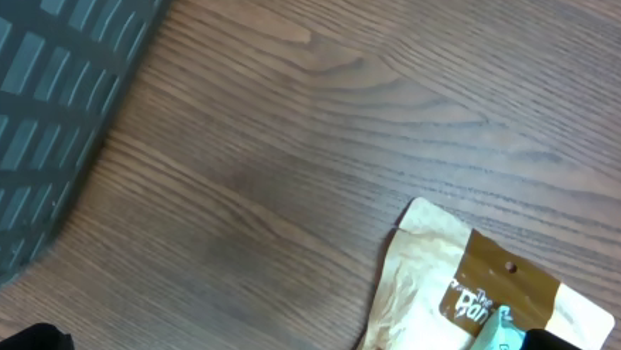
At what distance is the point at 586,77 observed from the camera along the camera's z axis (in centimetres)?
31.6

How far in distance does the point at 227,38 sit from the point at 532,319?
0.907 ft

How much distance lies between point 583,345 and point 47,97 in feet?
1.169

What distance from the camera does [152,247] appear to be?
0.324m

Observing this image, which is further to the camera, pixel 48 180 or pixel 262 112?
pixel 262 112

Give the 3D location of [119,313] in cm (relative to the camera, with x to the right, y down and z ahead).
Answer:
(-14.0, 10.1, 32.5)

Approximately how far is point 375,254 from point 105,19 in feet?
0.722

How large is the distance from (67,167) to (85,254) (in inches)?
3.25

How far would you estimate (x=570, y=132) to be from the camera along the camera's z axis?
316 mm

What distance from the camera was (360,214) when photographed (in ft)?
1.048

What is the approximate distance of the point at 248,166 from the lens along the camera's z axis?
32.2 centimetres

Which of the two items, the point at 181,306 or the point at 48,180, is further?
the point at 181,306

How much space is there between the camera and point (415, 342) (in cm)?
28.1

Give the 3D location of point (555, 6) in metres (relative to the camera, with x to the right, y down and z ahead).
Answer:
(0.163, -0.113, 0.318)

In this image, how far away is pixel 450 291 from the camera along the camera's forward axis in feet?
0.949

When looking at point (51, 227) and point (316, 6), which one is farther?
point (316, 6)

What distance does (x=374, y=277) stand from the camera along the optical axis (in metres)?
0.318

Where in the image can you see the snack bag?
(453, 330)
